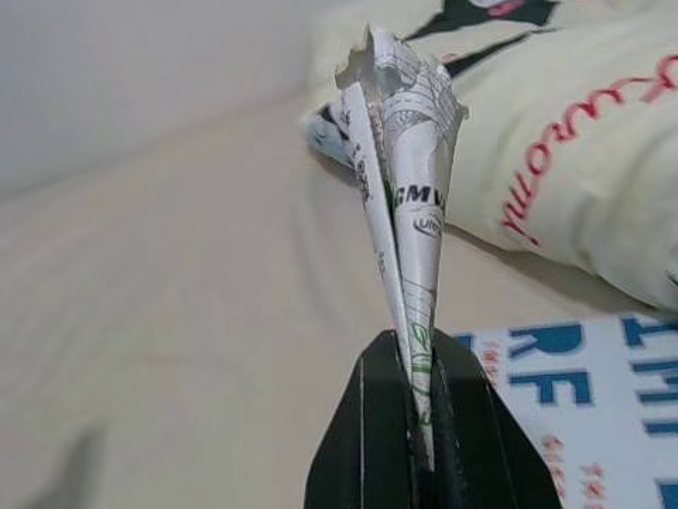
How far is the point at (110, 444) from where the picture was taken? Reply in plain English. Approximately 418 mm.
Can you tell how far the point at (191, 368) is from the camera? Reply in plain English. It's about 453 mm away.
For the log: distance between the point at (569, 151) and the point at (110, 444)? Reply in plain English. 368 mm or so.
